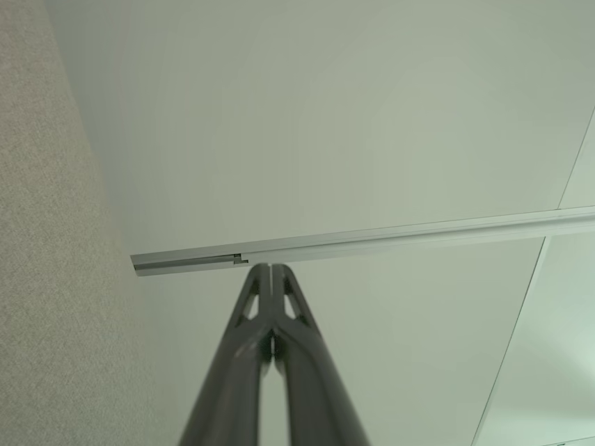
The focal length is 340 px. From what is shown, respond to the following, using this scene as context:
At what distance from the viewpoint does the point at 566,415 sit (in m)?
1.260

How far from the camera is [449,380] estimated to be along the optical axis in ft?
3.509

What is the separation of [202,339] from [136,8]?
719 millimetres

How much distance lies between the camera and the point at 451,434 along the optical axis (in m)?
1.224

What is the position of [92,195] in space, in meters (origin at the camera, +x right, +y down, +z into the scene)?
(-0.213, -0.029, 0.343)

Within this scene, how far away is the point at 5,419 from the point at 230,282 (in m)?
0.626

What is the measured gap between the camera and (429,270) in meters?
0.856

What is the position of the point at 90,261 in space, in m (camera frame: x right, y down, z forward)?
(-0.196, 0.036, 0.309)

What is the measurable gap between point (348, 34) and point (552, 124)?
1.529ft

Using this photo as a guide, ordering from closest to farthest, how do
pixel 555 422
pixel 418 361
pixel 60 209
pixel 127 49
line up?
1. pixel 60 209
2. pixel 127 49
3. pixel 418 361
4. pixel 555 422

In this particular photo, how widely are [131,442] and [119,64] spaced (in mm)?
562

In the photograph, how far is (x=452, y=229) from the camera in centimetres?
81.0

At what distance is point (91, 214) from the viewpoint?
33.3cm

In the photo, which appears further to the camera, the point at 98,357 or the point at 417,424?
the point at 417,424

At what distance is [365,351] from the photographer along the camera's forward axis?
959 mm

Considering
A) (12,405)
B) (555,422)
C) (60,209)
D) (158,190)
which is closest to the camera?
(12,405)

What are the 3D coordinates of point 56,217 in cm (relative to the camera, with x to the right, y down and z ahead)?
(-19.5, -0.5, 26.5)

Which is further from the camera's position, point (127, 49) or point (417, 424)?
point (417, 424)

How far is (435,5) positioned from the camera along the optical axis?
604mm

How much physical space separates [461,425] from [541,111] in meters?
1.076

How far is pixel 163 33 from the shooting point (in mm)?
559

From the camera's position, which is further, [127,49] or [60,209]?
[127,49]

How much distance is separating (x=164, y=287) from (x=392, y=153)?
0.584 metres
